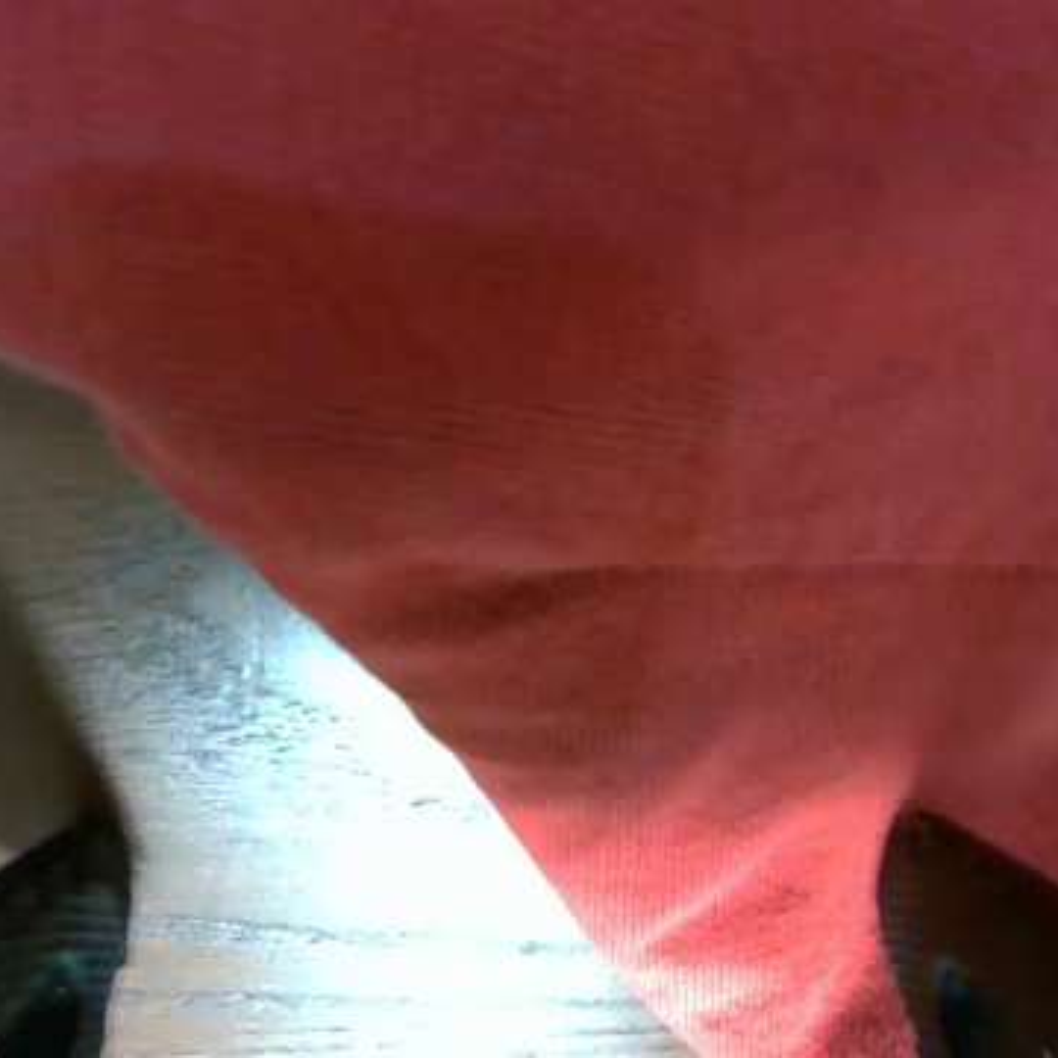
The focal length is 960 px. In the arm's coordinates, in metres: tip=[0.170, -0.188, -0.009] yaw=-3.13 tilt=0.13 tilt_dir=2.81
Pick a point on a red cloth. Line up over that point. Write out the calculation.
Red cloth: at (783, 368)
Spot straight below the gripper: (490, 834)
Error right in the picture ≈ 0.022 m
Error up in the picture ≈ 0.051 m
Picture right, in the arm's axes = (cos(yaw), sin(yaw)) = (cos(-3.13), sin(-3.13)) = (-1.000, -0.012)
Picture up, in the arm's axes = (-sin(yaw), cos(yaw)) = (0.012, -1.000)
Move = error right × picture right + error up × picture up = 0.022 × (-1.000, -0.012) + 0.051 × (0.012, -1.000) = (-0.021, -0.051) m
New position = tip + move = (0.170, -0.188) + (-0.021, -0.051) = (0.149, -0.239) m
Length of the move = √((-0.021)² + (-0.051)²) = 0.055 m
Lined up already (within 0.02 m)? 0.055 ≥ 0.02, so no
